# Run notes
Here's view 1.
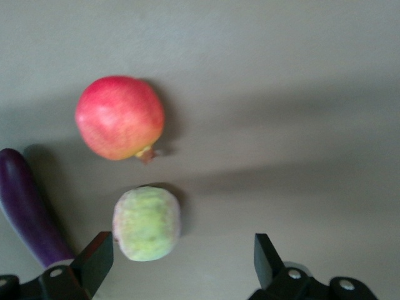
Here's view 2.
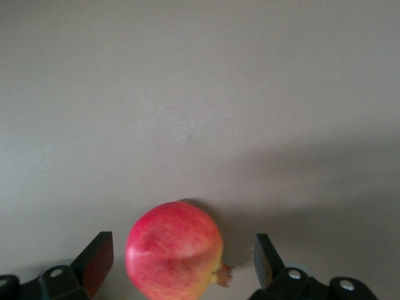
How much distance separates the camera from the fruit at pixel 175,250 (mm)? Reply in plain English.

173 millimetres from the camera.

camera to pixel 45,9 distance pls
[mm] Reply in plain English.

That's 258 millimetres.

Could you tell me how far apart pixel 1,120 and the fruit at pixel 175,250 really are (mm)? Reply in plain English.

Roughly 265 millimetres in a straight line.

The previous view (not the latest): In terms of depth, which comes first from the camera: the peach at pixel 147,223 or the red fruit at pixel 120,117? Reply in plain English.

The red fruit is closest.

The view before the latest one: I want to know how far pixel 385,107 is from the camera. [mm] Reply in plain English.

Looks like 225 millimetres.

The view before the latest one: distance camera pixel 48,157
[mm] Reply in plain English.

299 millimetres or so.

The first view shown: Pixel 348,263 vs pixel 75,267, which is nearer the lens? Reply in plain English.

Should be pixel 75,267.

